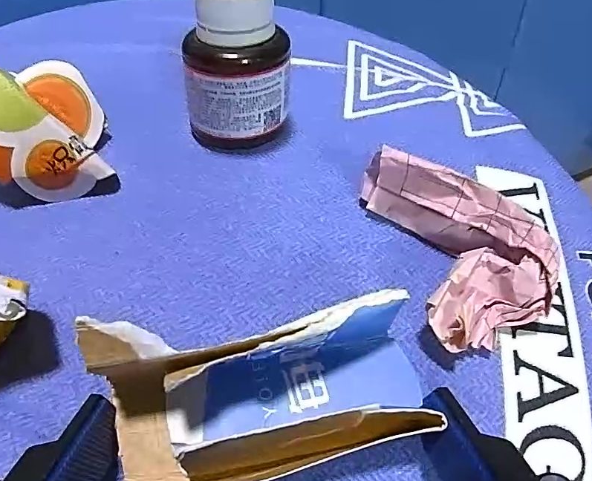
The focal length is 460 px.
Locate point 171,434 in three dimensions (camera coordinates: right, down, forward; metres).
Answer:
(-0.030, 0.046, 0.099)

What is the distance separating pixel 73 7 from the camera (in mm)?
306

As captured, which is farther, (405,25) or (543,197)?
(405,25)

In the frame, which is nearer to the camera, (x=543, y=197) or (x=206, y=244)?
(x=206, y=244)

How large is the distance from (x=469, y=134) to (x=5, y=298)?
20.4cm

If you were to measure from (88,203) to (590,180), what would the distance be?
1360 millimetres

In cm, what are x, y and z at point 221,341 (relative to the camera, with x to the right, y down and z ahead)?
(-2.2, 3.0, 13.3)

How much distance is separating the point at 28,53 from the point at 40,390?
0.806 ft

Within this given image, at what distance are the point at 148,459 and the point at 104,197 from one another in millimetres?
108

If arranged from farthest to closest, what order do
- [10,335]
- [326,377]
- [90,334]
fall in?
1. [10,335]
2. [326,377]
3. [90,334]

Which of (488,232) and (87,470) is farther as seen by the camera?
(488,232)

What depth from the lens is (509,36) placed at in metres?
0.62

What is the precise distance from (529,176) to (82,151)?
0.19 m

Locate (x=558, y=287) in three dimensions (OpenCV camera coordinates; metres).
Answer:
(0.100, 0.016, 0.152)

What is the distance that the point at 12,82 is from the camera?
0.15 m

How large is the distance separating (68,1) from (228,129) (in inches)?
12.55

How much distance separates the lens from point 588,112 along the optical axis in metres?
0.87

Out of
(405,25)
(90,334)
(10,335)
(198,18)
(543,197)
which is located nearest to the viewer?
(90,334)

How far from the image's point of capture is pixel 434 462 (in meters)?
0.10

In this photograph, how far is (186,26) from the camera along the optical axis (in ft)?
0.89

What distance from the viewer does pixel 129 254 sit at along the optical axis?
0.15m

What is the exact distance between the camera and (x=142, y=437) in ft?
0.33

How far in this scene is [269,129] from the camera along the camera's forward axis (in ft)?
0.61
